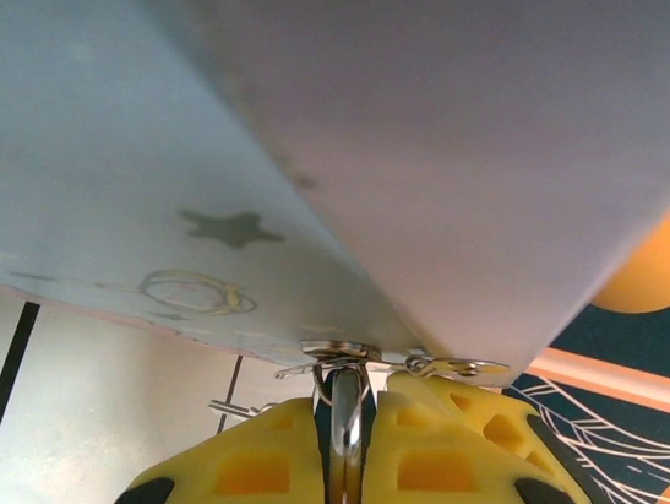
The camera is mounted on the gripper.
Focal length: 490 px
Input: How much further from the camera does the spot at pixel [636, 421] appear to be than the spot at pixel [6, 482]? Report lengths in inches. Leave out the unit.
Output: 19.8
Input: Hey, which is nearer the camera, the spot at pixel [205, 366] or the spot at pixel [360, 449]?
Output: spot at pixel [360, 449]
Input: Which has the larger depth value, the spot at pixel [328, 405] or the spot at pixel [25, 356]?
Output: spot at pixel [25, 356]
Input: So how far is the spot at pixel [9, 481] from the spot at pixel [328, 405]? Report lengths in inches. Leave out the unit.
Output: 3.3
